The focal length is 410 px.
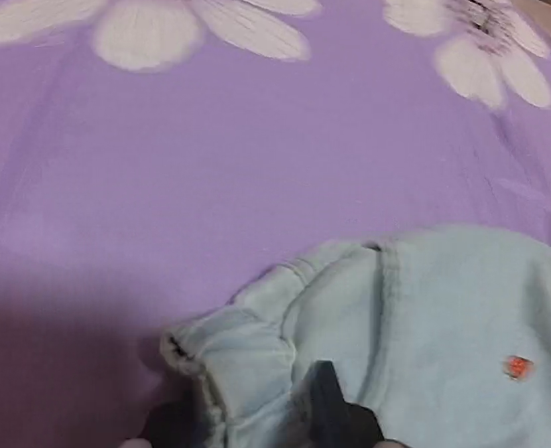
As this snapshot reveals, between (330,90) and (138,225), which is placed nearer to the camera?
(138,225)

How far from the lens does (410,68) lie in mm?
327

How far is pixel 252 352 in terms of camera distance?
115 millimetres

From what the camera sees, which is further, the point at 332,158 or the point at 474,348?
the point at 332,158

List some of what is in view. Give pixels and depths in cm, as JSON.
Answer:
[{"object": "purple flowered bedsheet", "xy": [66, 169], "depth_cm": 14.8}]

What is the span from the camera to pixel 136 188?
15.7 centimetres

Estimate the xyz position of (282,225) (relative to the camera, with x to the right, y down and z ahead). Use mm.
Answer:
(3, 1, 176)

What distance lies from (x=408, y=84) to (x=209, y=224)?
229mm

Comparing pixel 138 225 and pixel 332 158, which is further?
pixel 332 158

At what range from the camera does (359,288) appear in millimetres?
139

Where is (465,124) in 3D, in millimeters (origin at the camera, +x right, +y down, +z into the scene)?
(160, -88, 313)

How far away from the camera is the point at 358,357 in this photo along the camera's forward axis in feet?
0.42

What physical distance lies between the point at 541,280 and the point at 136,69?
0.754 feet

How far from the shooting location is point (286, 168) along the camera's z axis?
0.644 feet

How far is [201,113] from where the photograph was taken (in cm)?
19.4

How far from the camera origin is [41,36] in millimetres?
184

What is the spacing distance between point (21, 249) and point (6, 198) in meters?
0.02

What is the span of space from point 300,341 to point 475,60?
382mm
